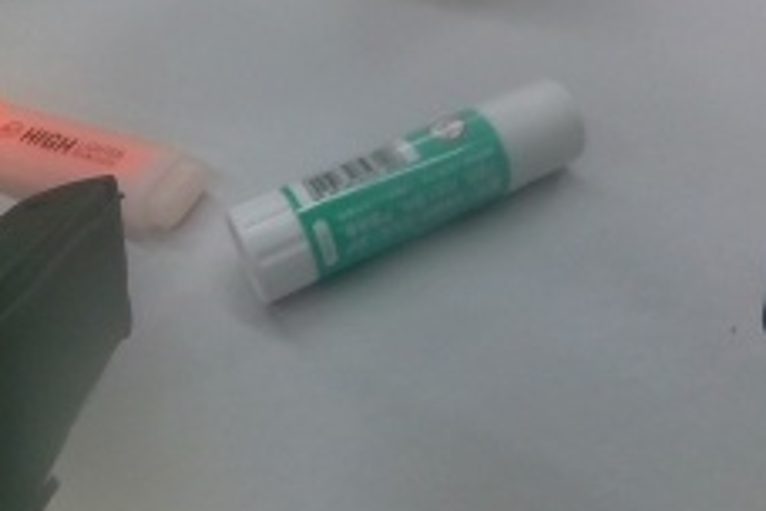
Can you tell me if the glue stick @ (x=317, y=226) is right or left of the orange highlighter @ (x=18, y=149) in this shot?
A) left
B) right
B)
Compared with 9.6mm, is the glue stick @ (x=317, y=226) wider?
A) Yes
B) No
A)
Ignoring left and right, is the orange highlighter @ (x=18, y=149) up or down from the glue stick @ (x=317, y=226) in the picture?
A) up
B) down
A)
